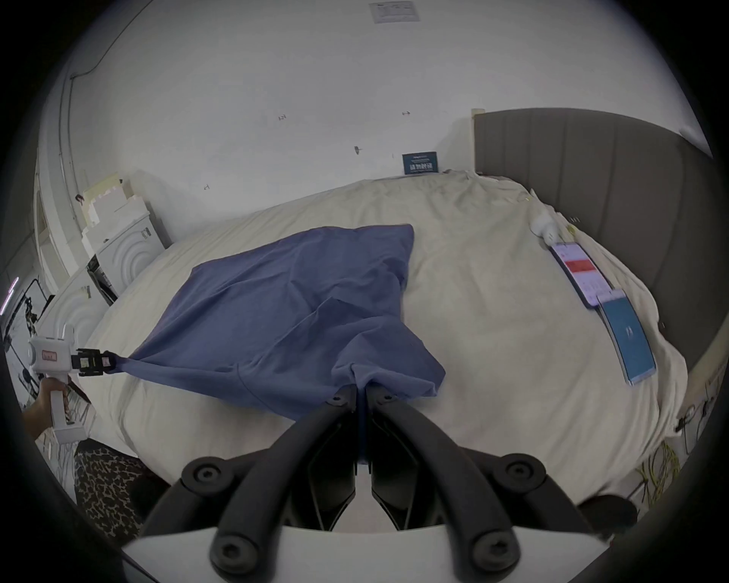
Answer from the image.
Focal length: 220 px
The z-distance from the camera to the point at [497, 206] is 18 inches.
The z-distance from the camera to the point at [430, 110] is 30 inches.
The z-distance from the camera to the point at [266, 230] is 27 inches.
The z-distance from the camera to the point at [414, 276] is 13 inches.
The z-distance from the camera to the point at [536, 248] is 13 inches.
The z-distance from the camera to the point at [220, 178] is 40 inches.
